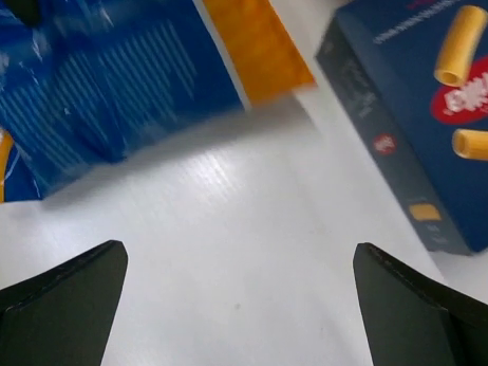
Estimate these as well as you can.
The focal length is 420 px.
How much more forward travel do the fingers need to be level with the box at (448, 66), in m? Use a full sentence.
Projected onto the approach axis, the distance from the fingertips to the box at (448, 66) comes to 0.171 m.
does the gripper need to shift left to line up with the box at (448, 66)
Nope
